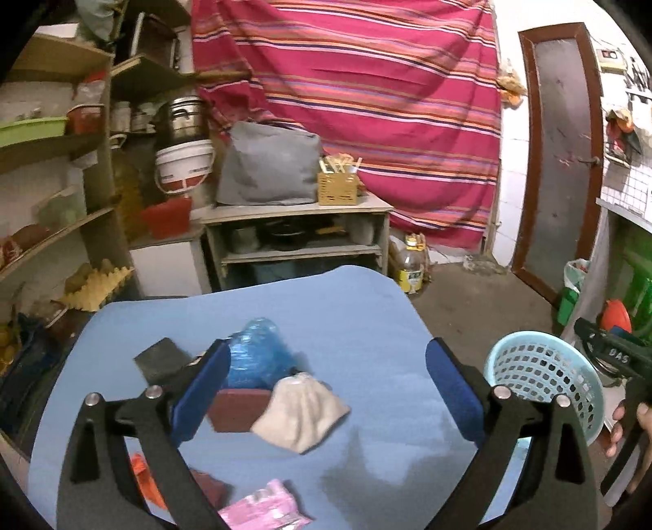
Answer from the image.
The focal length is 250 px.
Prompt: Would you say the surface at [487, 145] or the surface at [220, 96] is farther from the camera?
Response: the surface at [487, 145]

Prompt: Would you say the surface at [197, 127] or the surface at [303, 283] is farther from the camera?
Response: the surface at [197, 127]

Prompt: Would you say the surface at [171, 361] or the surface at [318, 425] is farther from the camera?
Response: the surface at [171, 361]

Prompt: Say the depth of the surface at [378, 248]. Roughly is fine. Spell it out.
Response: one hundred seven centimetres

